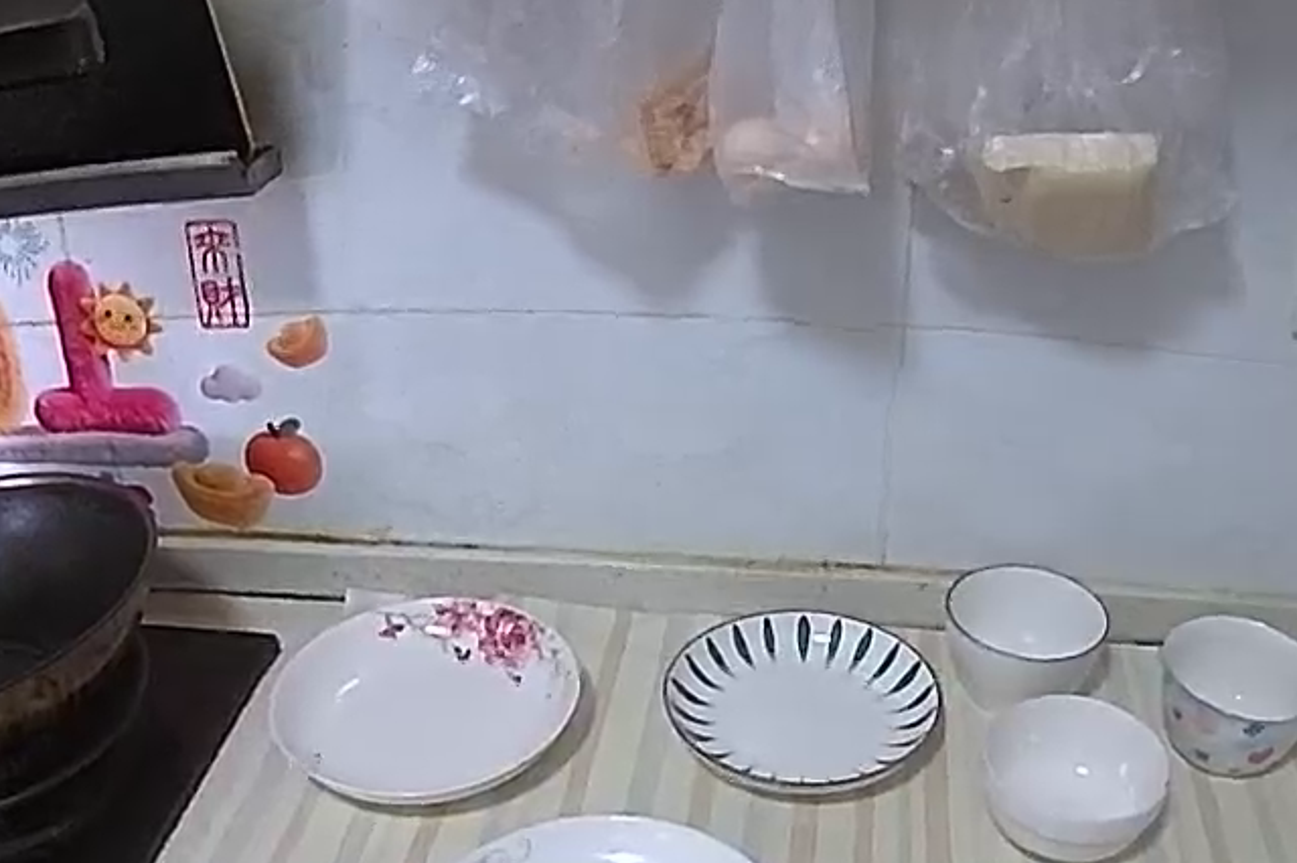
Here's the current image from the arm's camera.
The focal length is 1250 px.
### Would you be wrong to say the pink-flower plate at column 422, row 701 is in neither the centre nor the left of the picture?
Yes.

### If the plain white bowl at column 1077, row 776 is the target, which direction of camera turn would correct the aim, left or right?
Right.

